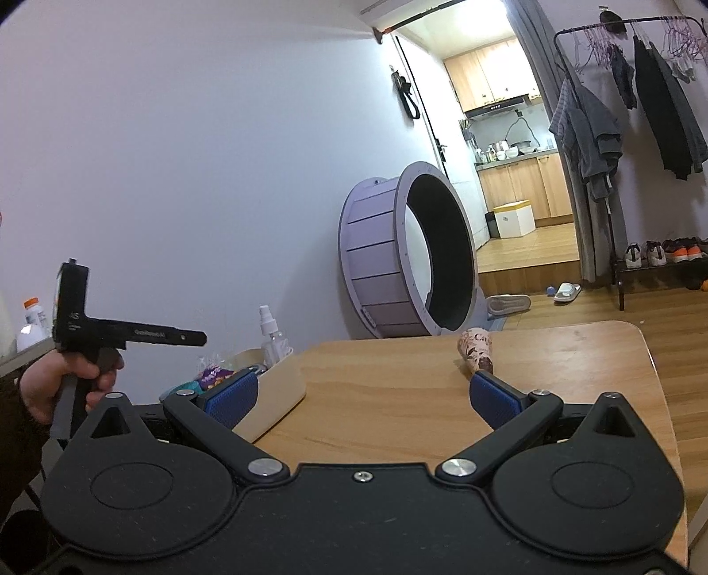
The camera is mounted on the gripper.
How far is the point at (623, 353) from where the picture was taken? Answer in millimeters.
I'd estimate 285 mm.
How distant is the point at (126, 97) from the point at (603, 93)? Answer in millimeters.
Looks like 2241 mm.
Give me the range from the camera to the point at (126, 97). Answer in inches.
28.7 in.
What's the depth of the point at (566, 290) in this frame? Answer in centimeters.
Roughly 163.7 cm.
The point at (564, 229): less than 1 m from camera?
Nope
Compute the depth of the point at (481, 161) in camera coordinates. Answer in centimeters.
Looks like 327.9 cm.
